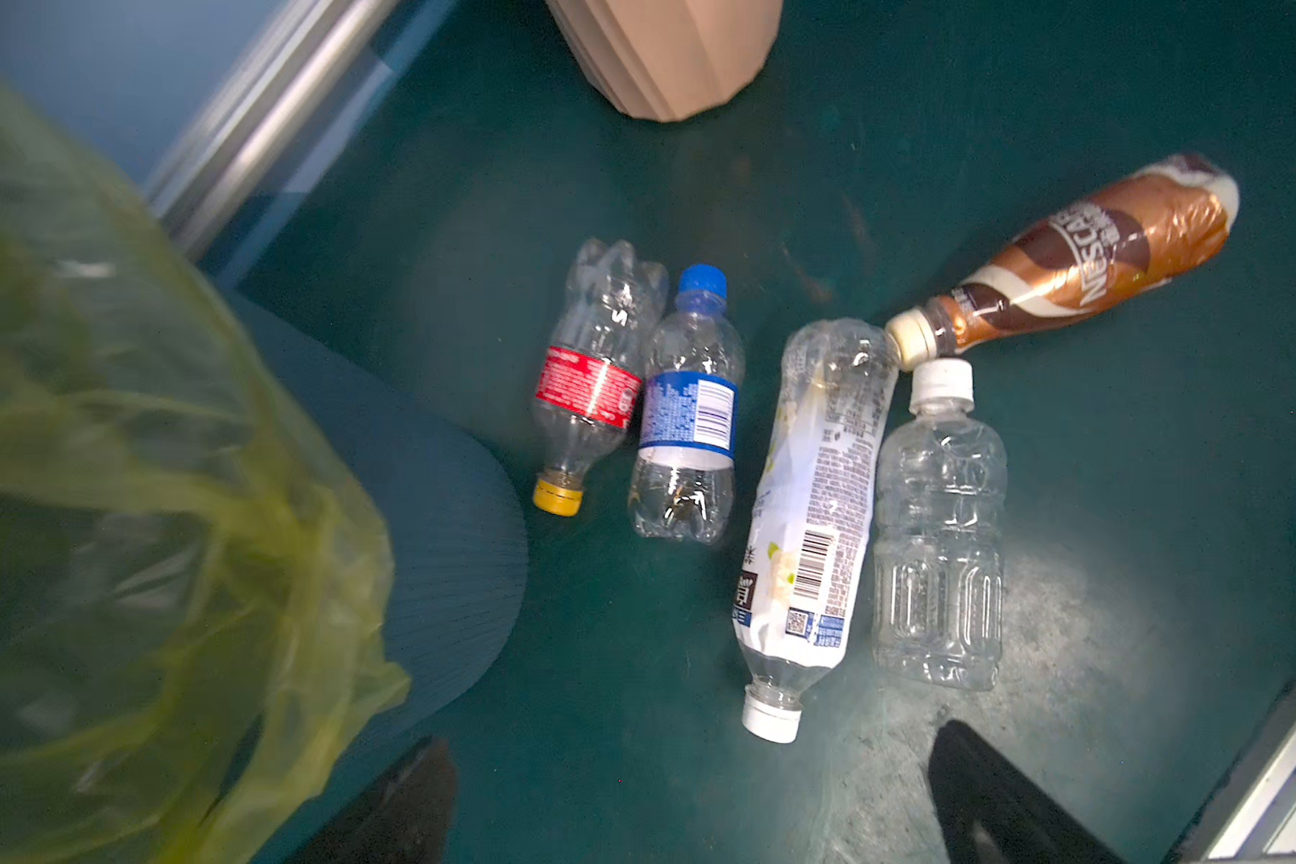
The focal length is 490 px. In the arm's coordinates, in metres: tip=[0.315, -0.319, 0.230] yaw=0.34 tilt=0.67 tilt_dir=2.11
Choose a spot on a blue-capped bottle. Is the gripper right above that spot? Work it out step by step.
Blue-capped bottle: pixel (684, 469)
Where the gripper would land: (730, 635)
Offset right in the image ≈ -0.021 m
Offset up in the image ≈ 0.086 m
Image right, in the arm's axes = (cos(yaw), sin(yaw)) = (cos(0.34), sin(0.34)) = (0.943, 0.333)
Image up, in the arm's axes = (-sin(yaw), cos(yaw)) = (-0.333, 0.943)
Move = offset right × image right + offset up × image up = -0.021 × (0.943, 0.333) + 0.086 × (-0.333, 0.943) = (-0.048, 0.074) m
New position = tip + move = (0.315, -0.319) + (-0.048, 0.074) = (0.267, -0.245) m
Distance to move = √((-0.048)² + 0.074²) = 0.088 m
Lined up (within 0.02 m)? 0.088 ≥ 0.02, so no
